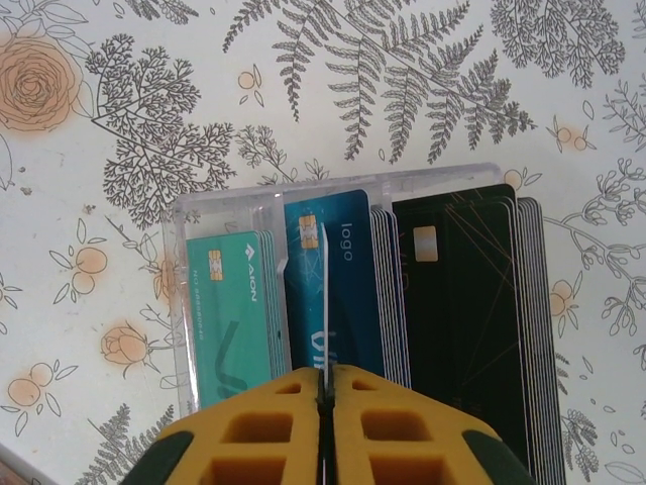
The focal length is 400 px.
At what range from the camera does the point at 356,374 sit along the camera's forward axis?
0.278 feet

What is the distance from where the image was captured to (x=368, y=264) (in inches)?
4.60

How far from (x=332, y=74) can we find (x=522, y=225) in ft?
0.37

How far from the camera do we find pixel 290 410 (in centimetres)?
7.1

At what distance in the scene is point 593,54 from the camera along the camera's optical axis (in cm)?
18.9

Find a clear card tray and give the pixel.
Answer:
[182,304]

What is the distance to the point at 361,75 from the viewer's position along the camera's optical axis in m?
0.18

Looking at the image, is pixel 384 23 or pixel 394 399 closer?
pixel 394 399

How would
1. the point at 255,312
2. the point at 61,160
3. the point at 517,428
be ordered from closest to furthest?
the point at 517,428
the point at 255,312
the point at 61,160

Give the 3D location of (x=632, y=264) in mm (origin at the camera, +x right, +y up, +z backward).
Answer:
(149, -11, -190)

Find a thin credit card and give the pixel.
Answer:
[325,304]

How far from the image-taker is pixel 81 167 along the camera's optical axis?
16.8 cm

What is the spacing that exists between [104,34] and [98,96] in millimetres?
27

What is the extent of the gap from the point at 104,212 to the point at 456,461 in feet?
0.54

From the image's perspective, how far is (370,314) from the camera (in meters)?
0.12

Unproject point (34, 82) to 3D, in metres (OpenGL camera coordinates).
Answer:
(-0.122, 0.067, -0.167)

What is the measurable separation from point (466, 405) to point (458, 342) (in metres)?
0.02

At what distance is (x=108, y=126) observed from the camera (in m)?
0.17
